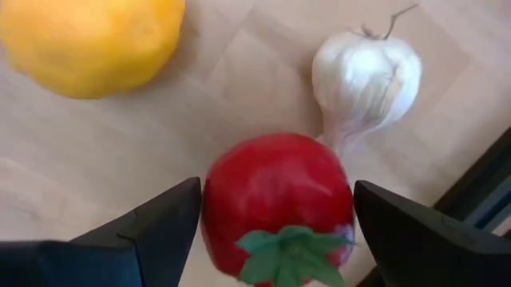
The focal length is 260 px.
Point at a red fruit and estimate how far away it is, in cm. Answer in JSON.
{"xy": [277, 210], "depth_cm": 8.5}
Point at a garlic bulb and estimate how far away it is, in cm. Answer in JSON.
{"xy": [366, 66], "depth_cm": 9.5}
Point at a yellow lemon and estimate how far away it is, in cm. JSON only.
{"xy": [91, 46], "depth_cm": 8.4}
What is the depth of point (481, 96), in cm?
13.9
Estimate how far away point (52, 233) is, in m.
0.149
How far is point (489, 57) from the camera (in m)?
0.133
